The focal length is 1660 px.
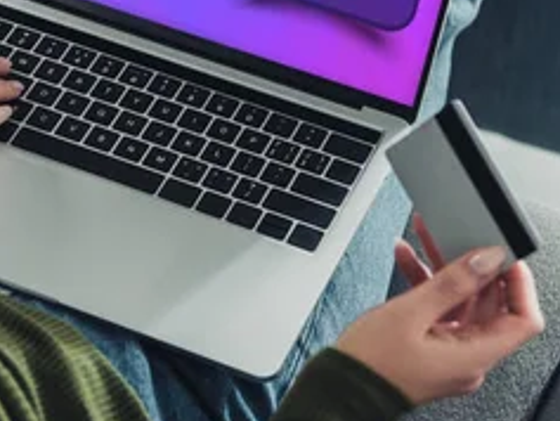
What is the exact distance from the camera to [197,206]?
1191 millimetres

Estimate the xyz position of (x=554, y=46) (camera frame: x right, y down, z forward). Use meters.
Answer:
(0.26, -0.16, 1.61)

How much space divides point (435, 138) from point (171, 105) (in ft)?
1.10

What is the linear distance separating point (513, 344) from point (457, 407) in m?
0.24

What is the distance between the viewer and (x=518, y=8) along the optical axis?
1.59 meters

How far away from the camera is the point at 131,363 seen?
112 cm

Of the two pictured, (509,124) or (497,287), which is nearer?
(497,287)

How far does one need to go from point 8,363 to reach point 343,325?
30 centimetres

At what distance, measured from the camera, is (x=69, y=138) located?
122 cm

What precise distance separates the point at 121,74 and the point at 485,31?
1.63 feet

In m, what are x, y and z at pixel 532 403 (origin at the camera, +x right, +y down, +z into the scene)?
(0.18, 0.14, 1.20)

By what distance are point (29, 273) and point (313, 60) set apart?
0.27m

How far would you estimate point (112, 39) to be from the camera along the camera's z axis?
4.18ft

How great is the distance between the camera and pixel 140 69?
1263 millimetres

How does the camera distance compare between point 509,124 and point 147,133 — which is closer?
point 147,133

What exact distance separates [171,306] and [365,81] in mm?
230

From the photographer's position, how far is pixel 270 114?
1.23 metres

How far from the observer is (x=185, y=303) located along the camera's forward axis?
114cm

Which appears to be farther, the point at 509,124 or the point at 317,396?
the point at 509,124

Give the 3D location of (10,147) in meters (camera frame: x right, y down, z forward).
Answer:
(-0.20, -0.05, 1.22)

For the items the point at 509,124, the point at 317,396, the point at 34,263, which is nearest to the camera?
the point at 317,396

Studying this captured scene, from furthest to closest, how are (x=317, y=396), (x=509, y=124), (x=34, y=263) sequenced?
(x=509, y=124) → (x=34, y=263) → (x=317, y=396)

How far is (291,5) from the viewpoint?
1.23m
